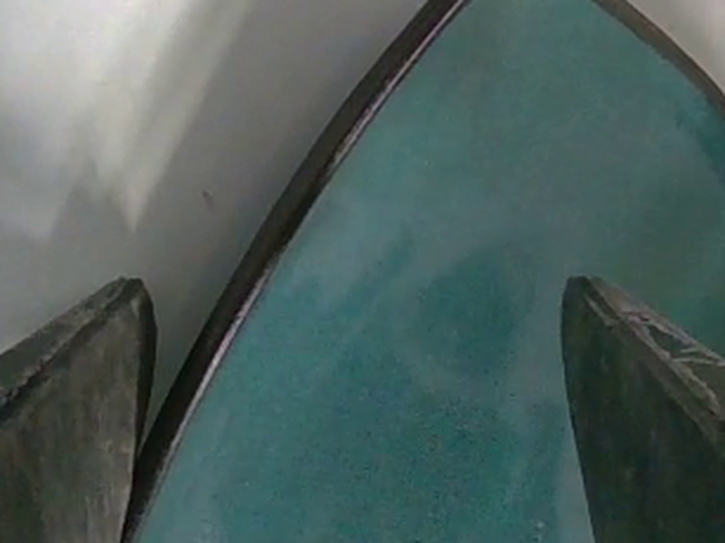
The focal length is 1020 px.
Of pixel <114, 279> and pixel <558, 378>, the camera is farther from pixel <558, 378>.
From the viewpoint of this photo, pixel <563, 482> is twenty-one centimetres away.
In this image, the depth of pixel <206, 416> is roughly fifteen centimetres.
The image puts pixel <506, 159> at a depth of eighteen centimetres.
